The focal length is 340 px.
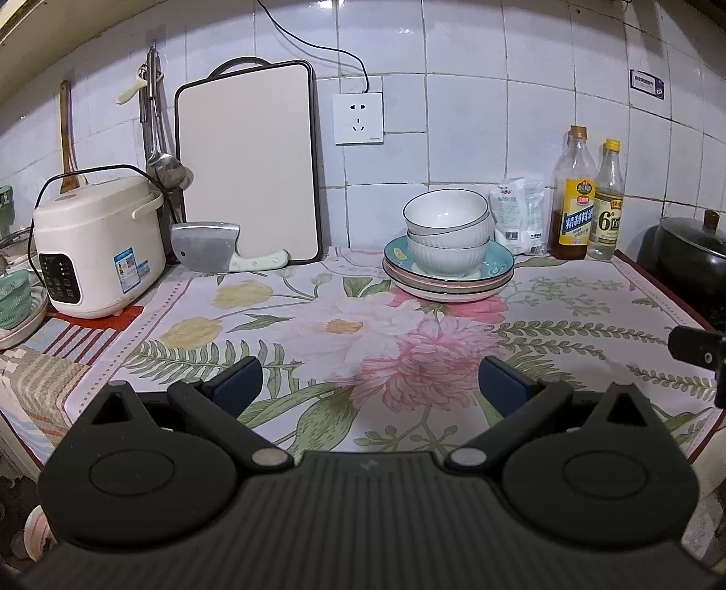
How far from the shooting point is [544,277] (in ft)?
1.759

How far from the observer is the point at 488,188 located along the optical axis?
61.0 cm

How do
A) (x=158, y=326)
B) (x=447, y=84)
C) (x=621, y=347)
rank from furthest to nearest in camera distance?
(x=447, y=84) → (x=158, y=326) → (x=621, y=347)

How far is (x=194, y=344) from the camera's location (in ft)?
1.352

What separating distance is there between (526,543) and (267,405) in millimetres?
325

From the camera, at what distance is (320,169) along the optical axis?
1.968 feet

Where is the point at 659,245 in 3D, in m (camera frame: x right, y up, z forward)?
(0.607, 0.081, 0.511)

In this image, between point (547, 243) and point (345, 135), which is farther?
point (547, 243)

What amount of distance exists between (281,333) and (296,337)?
2.3 cm

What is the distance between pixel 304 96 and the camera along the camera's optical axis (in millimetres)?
512

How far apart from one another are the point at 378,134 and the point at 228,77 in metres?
0.297

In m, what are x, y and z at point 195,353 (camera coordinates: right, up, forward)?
(-0.224, -0.090, 0.396)

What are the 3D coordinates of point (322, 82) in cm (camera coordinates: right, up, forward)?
(-8.0, 35.5, 52.1)

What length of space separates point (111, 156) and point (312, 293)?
56.2cm

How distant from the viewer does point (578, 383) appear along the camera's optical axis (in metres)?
0.317

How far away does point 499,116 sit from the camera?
544mm

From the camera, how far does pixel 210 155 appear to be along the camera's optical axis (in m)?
0.546

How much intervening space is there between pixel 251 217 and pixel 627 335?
64.8cm

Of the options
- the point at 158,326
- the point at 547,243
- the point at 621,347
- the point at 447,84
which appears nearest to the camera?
the point at 621,347

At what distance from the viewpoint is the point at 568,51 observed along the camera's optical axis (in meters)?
0.464

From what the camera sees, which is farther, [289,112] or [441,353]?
[289,112]

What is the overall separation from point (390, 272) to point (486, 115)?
0.347 m

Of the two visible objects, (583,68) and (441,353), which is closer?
(441,353)
